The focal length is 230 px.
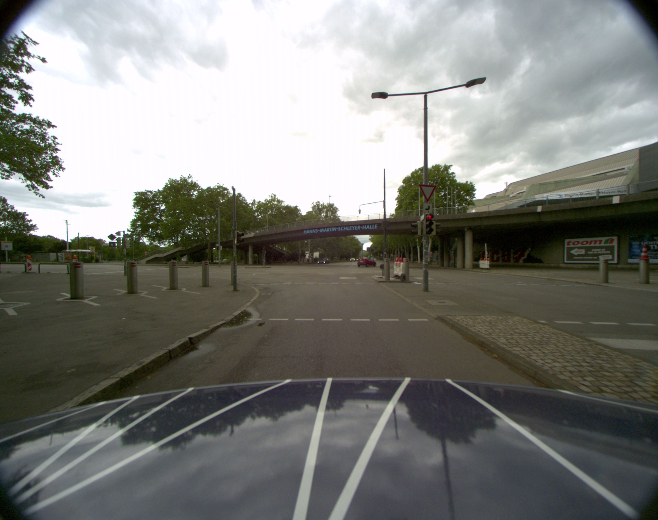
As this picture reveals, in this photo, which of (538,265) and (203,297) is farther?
(538,265)

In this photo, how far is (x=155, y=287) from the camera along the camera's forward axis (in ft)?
40.2

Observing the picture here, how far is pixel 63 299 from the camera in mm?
8748

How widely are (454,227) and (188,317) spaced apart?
31.2 m

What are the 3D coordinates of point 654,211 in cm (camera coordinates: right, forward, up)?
(2556, 1824, 406)

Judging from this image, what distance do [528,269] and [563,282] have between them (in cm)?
1316

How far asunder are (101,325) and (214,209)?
4080cm

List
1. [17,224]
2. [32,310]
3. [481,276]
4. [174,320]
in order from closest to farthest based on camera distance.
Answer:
[174,320] → [32,310] → [481,276] → [17,224]

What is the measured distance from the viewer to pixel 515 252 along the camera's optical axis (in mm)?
33430

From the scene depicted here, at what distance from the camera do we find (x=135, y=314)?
6.53 metres

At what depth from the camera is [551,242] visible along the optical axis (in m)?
27.2

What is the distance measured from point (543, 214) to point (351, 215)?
71.1 ft

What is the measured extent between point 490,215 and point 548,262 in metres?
10.00

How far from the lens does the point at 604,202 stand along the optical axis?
19687 millimetres

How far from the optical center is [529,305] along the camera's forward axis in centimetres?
763

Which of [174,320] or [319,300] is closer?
[174,320]

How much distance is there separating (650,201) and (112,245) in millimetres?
41903

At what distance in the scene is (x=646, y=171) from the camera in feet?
99.7

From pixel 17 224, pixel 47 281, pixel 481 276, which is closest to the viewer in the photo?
pixel 47 281

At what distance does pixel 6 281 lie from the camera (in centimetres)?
1431

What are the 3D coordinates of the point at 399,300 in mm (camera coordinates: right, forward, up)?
(2573, 8602, -1422)

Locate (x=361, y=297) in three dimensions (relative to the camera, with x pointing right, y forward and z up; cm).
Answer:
(126, 947, -143)

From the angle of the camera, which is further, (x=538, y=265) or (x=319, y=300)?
(x=538, y=265)
